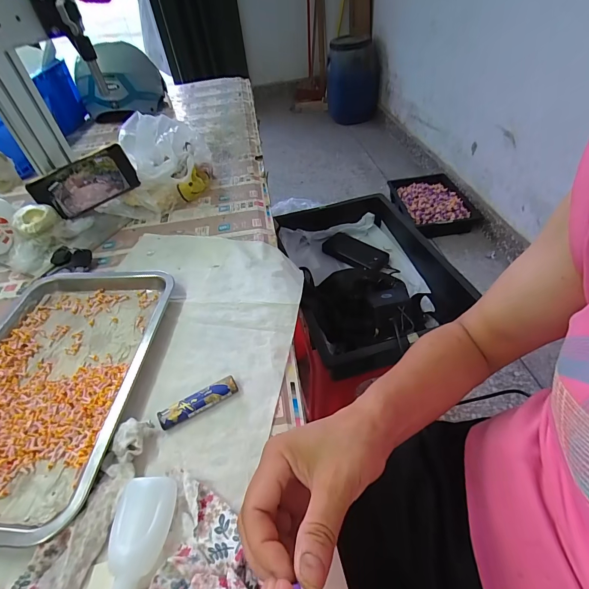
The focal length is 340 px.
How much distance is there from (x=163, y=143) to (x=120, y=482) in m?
0.507

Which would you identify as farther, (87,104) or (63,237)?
(87,104)

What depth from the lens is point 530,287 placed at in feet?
0.954

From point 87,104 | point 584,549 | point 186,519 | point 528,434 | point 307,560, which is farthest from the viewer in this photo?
point 87,104

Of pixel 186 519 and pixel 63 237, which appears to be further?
pixel 63 237

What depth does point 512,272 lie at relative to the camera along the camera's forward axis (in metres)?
0.313

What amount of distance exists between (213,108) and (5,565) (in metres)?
1.024

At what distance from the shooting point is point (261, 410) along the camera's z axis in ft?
1.127

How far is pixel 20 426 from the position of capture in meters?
0.342

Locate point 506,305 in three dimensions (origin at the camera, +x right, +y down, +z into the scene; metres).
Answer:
(0.194, 0.010, 0.314)

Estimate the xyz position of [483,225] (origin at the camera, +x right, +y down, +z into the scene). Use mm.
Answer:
(812, -295, 1472)

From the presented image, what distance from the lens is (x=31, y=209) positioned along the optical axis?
0.538 meters

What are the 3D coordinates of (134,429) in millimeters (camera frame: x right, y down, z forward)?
(-148, 125, 318)

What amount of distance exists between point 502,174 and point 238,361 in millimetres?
1413

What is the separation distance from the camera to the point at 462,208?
1.543 m

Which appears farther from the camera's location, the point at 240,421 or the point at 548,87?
the point at 548,87

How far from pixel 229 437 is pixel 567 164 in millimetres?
1392

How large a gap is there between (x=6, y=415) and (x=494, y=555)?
468 mm

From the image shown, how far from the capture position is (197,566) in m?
0.247

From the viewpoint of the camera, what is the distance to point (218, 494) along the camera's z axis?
29.3 centimetres

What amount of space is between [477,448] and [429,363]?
97 millimetres

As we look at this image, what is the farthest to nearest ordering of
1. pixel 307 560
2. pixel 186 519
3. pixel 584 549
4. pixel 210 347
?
pixel 210 347, pixel 186 519, pixel 584 549, pixel 307 560

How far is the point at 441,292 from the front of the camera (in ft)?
2.328
